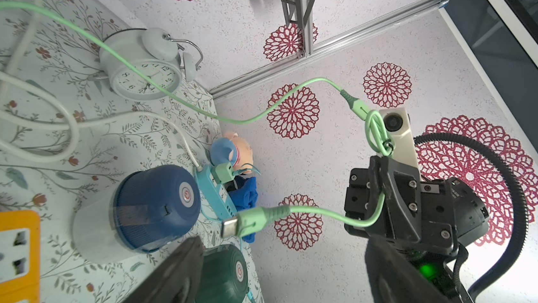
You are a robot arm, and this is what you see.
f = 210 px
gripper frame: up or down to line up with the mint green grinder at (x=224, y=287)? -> Down
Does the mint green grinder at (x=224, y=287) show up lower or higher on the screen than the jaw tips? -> Lower
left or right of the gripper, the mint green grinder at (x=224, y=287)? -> Left
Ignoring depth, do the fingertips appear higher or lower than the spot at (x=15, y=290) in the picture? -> Higher
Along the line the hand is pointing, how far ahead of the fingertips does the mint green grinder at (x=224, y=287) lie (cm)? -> 10.6 cm
